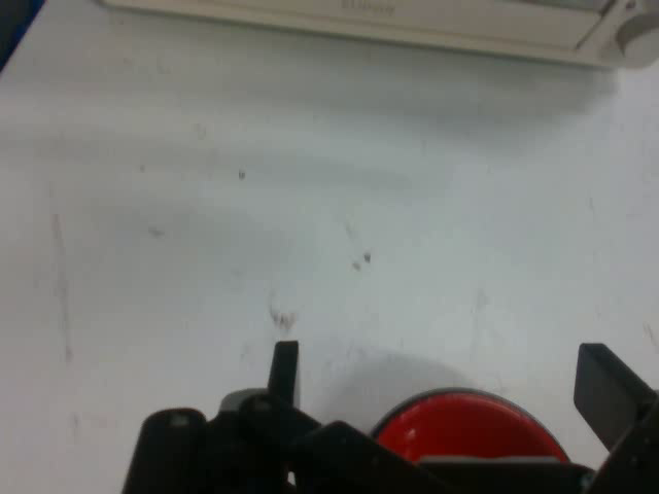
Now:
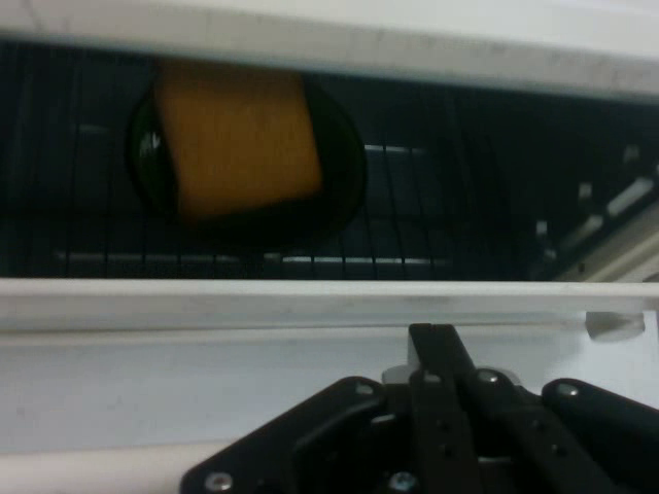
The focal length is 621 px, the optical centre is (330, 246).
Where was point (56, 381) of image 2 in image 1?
[181, 51]
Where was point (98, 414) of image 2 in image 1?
[212, 76]
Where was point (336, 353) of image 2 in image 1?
[395, 64]
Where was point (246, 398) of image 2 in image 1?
[323, 83]
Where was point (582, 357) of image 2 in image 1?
[605, 94]
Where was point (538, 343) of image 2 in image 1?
[567, 79]
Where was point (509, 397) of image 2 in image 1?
on the gripper
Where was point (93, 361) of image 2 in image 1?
[208, 43]
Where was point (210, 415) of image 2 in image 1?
[295, 90]
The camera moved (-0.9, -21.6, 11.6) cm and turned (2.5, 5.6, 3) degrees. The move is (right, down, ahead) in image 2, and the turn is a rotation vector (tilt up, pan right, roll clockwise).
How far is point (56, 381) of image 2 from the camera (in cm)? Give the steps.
In image 1: (181, 51)
Lens distortion: small
Without the rotation = (181, 51) rotated by (-2.5, -5.6, -3) degrees = (108, 85)
Shift in y = 85 - 381 = -296 px
Pixels from centre = 85 - 246 = -161 px
Depth = (focal length * move down - pixels from centre * move ahead) / shift = (621 * (-21.6) - (-161) * 11.6) / (-296) = (-13413.6 - (-1867.6)) / (-296) = -11546 / (-296) = 39.0 cm
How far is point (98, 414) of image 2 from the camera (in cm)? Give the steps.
In image 1: (212, 76)
Lens distortion: small
Without the rotation = (212, 76) rotated by (-2.5, -5.6, -3) degrees = (141, 109)
Shift in y = 109 - 414 = -305 px
Pixels from centre = 109 - 246 = -137 px
Depth = (focal length * move down - pixels from centre * move ahead) / shift = (621 * (-21.6) - (-137) * 11.6) / (-305) = (-13413.6 - (-1589.2)) / (-305) = -11824.4 / (-305) = 38.8 cm
